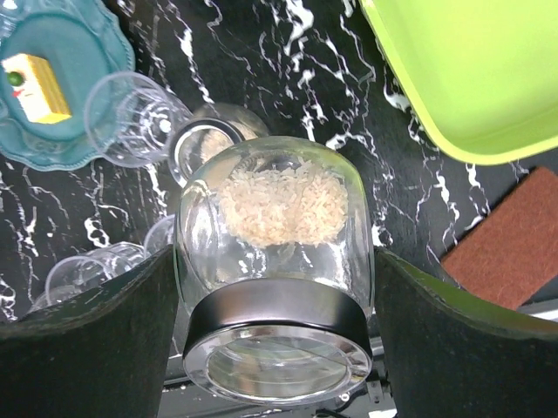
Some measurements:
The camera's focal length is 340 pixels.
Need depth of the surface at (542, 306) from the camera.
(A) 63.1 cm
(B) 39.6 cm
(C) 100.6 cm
(B) 39.6 cm
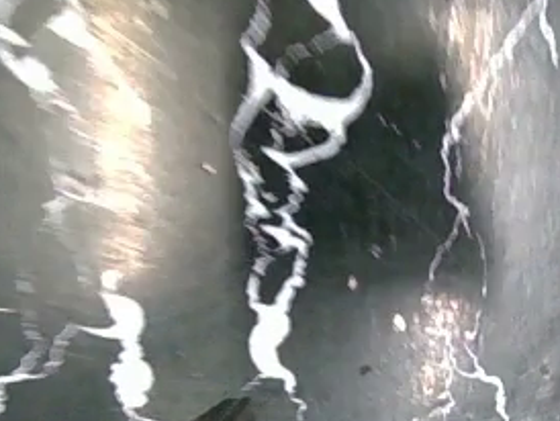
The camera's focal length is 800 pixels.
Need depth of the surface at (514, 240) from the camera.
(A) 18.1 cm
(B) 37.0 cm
(A) 18.1 cm
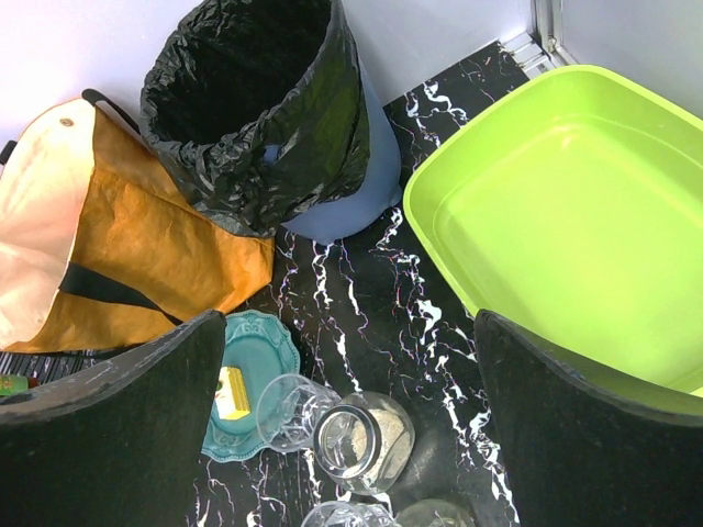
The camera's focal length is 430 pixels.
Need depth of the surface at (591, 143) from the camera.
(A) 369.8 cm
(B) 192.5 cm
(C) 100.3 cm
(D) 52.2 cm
(D) 52.2 cm
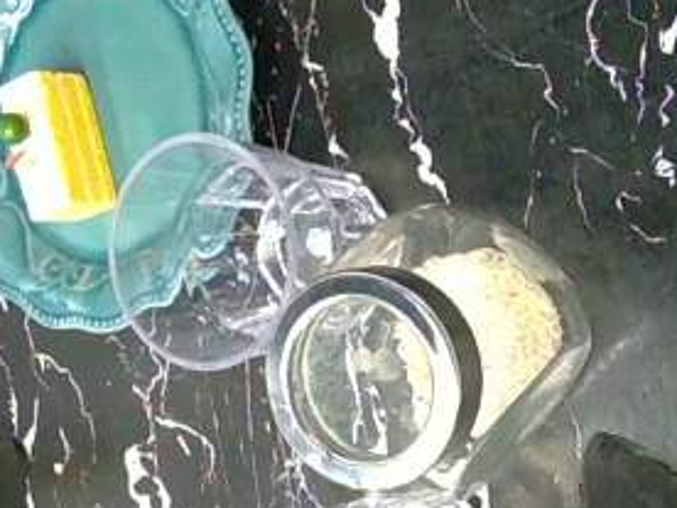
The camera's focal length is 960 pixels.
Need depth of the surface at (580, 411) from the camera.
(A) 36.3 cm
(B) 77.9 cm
(A) 36.3 cm
